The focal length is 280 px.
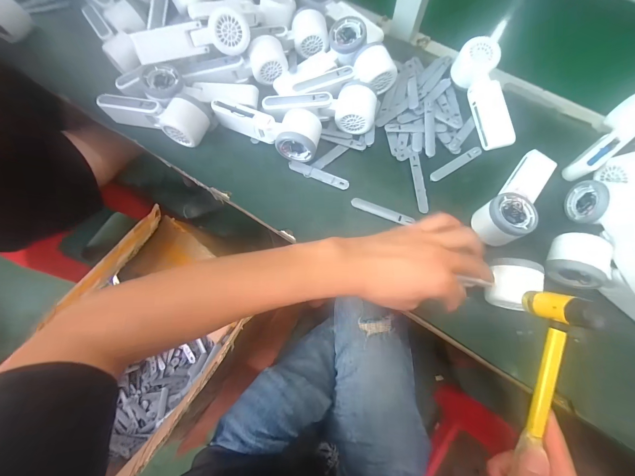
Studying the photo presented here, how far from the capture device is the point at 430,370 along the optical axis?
100.7cm

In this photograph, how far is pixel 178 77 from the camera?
0.42 metres

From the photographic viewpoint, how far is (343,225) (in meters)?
0.41

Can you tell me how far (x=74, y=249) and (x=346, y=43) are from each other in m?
0.76

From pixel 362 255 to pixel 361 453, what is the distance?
0.32m

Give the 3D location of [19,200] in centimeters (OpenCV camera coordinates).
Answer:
(-49.6, -6.2, 46.5)

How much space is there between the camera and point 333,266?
0.883ft

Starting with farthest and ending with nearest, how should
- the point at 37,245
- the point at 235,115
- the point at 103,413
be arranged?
the point at 37,245 > the point at 235,115 > the point at 103,413

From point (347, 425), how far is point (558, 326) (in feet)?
1.03

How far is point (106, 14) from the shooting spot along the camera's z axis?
0.46 meters

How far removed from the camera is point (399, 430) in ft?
1.32

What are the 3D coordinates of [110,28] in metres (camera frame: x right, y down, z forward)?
(-0.334, -0.338, 0.451)

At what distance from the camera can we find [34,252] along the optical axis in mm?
596

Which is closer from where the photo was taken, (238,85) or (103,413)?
(103,413)

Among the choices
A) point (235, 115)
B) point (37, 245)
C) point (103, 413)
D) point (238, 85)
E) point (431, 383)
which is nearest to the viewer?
point (103, 413)

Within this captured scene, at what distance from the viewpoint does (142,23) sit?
0.46m

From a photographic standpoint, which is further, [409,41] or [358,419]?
[409,41]

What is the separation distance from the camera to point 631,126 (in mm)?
395

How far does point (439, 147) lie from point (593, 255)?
0.771 ft

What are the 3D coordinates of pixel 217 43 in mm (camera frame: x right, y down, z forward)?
(-144, -281, 404)

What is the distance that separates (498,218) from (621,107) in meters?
0.29

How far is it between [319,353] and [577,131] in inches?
21.40

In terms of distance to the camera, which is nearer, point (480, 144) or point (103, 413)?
point (103, 413)
